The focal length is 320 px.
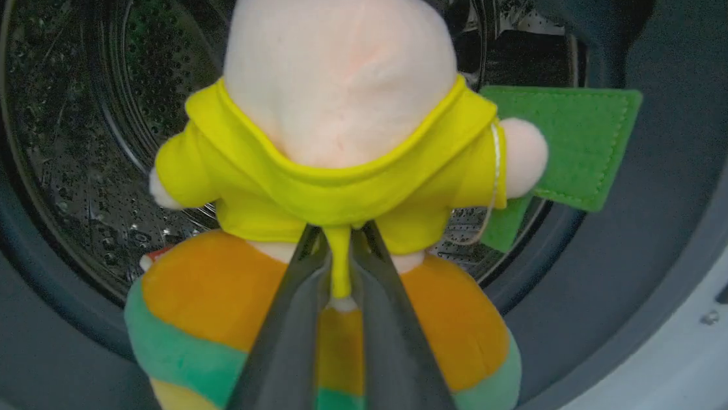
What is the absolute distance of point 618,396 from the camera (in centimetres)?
19.2

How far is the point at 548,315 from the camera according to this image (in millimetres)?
177

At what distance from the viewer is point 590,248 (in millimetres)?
160

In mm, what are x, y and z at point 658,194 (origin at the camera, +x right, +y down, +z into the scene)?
(117, -4, 129)

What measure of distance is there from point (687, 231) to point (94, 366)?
29.1cm

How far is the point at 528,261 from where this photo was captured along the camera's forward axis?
0.636ft

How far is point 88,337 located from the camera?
176mm

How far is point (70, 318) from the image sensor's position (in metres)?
0.17

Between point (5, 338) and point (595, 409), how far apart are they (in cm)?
31.6

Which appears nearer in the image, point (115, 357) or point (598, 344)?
point (598, 344)

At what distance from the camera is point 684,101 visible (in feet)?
0.35

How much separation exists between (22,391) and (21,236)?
0.256 ft

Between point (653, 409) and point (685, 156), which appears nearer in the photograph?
point (685, 156)

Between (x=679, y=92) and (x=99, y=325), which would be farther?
(x=99, y=325)

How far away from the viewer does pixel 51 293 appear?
165 millimetres

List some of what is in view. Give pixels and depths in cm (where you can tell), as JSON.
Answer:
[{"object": "washer", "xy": [663, 248], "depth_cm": 13.2}, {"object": "toy", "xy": [336, 91]}]

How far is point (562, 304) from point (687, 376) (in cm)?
9.6

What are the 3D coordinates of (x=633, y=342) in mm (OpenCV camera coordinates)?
(121, 62, 146)
